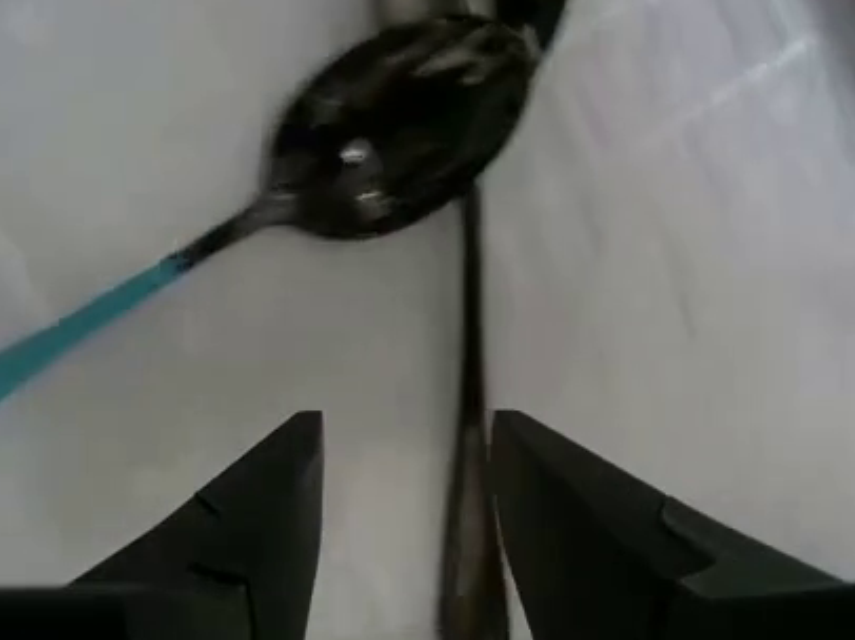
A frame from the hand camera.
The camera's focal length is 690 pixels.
Would pulling the all-metal spoon @ <472, 441> toward the teal handle @ <1, 371> mean dragging it to the left in the image?
A: no
B: yes
Answer: B
Splitting the image with a vertical line between the all-metal spoon @ <472, 441> and the teal handle @ <1, 371>, is the teal handle @ <1, 371> in the left or right part?
A: right
B: left
Answer: B
